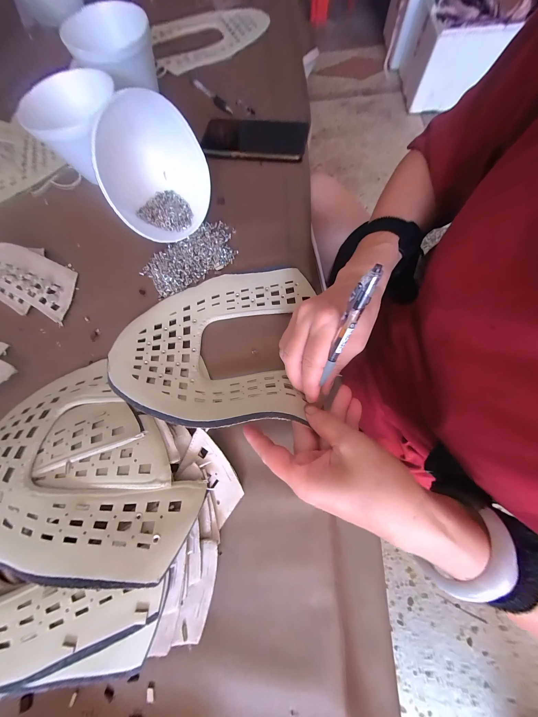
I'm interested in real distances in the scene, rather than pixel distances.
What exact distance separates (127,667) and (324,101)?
2.138 meters

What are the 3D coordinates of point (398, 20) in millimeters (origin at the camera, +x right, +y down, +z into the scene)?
(679, -1782, 1195)

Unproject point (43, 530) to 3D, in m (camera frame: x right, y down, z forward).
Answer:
(-0.176, 0.134, 0.177)

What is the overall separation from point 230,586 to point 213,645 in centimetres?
4.2

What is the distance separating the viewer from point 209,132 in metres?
0.356

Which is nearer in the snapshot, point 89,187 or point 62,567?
point 62,567

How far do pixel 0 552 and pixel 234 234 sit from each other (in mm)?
384

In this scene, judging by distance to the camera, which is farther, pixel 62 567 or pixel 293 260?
pixel 293 260

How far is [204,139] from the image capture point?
0.354m

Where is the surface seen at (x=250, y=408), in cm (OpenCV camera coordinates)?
(-1.7, 4.7, 21.1)

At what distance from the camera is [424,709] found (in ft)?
2.056

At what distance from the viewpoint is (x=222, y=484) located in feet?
0.721

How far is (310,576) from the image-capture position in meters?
0.204

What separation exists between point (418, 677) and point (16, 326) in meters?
1.278

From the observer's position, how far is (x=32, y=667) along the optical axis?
16.1 centimetres

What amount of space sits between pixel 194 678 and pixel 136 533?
0.131 m

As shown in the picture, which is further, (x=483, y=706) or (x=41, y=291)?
(x=483, y=706)

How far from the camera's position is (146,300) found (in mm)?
295

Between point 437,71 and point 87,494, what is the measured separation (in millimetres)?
2020

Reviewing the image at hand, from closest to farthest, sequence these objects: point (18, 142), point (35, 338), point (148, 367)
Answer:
1. point (148, 367)
2. point (35, 338)
3. point (18, 142)

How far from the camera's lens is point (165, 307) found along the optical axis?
0.279 meters

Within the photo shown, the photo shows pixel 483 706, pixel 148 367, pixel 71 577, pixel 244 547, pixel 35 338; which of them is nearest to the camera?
pixel 71 577

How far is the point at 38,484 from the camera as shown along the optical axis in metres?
0.197
